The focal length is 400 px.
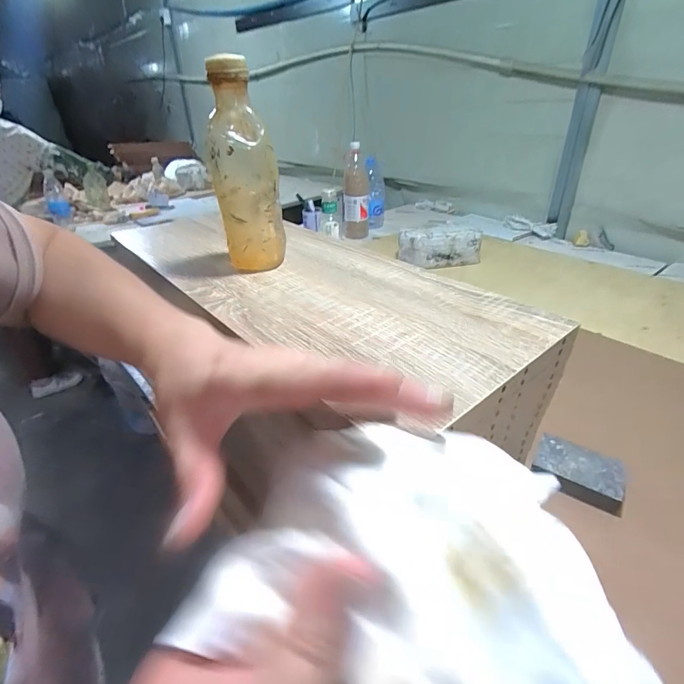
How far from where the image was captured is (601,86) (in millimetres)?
1149

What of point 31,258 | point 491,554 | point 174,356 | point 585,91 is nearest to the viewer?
point 491,554

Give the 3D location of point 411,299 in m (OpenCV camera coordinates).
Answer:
(0.069, -0.042, 0.404)

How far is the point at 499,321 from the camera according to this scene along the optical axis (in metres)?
0.363

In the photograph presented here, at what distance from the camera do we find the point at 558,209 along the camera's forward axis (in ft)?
4.642

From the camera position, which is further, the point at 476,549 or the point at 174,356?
the point at 174,356

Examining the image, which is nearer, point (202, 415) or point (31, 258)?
point (202, 415)

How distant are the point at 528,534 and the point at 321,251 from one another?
420 millimetres

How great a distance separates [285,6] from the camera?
6.563 ft

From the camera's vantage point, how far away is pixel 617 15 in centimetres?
107.8

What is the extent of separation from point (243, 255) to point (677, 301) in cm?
104.5

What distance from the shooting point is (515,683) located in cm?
14.6

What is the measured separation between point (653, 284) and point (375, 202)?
0.904 meters

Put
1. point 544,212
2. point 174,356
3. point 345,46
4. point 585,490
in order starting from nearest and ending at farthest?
point 174,356, point 585,490, point 544,212, point 345,46

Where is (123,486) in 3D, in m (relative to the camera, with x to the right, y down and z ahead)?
(-1.114, 0.735, 2.050)

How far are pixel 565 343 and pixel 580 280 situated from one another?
2.784 feet

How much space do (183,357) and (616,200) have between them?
148.2cm

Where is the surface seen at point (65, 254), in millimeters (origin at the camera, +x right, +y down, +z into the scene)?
(-227, -72, 330)

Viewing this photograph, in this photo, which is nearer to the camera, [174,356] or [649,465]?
[174,356]

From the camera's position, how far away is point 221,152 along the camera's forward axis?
0.409 metres

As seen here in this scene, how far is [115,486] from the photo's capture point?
2.045 metres

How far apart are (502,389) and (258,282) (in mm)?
287

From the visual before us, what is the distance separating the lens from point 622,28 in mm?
1095
